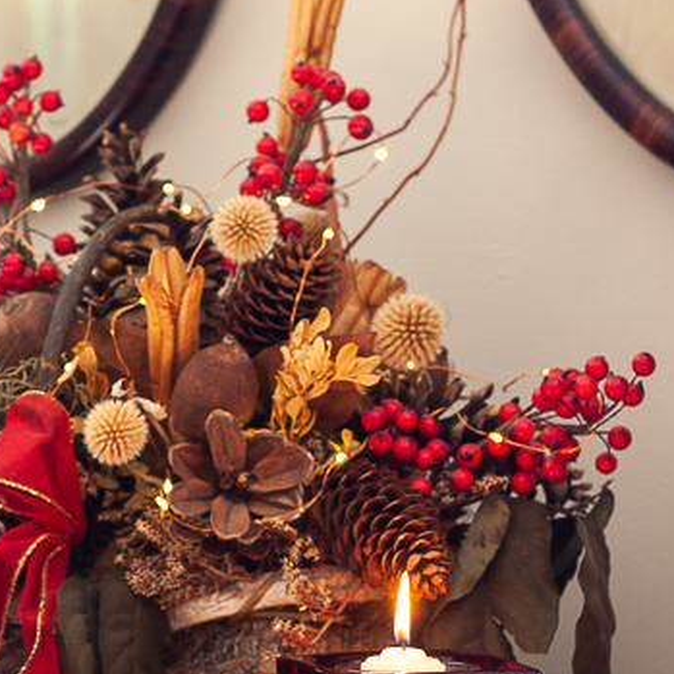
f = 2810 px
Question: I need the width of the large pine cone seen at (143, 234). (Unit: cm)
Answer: It measures about 4.7 cm.

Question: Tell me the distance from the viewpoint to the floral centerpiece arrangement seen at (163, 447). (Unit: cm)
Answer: Depth: 106.0 cm.

